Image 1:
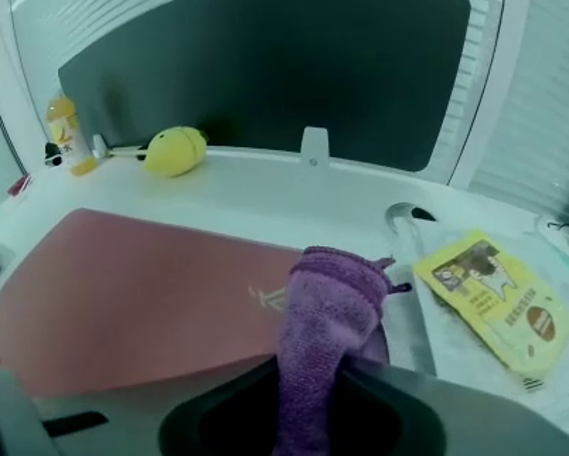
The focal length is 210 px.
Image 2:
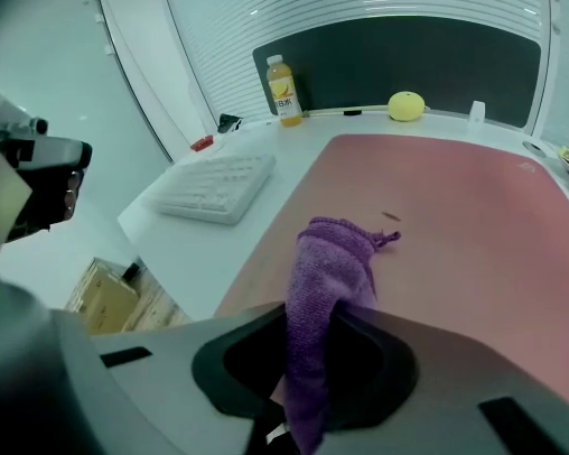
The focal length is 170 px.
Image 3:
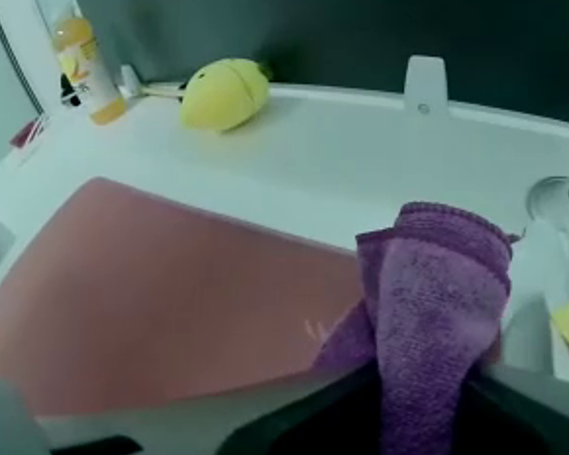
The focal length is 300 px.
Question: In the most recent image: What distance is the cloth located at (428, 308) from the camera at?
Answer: 8.2 cm.

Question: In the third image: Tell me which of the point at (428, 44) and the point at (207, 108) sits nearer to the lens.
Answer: The point at (428, 44).

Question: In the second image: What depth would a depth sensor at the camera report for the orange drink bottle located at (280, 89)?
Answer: 37.1 cm.

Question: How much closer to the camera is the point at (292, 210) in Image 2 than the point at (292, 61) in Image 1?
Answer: 3.3 cm.

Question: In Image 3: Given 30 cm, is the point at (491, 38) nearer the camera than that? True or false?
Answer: True.

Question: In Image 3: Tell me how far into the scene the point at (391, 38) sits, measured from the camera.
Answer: 22.2 cm.

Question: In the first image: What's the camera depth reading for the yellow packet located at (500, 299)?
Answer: 8.2 cm.

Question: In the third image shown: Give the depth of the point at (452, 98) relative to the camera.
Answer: 22.4 cm.

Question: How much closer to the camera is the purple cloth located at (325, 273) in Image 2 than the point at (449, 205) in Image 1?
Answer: 14.3 cm.

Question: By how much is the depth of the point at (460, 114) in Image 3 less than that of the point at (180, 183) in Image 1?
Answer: 6.7 cm.

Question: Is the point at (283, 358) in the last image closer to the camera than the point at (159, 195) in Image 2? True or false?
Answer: True.

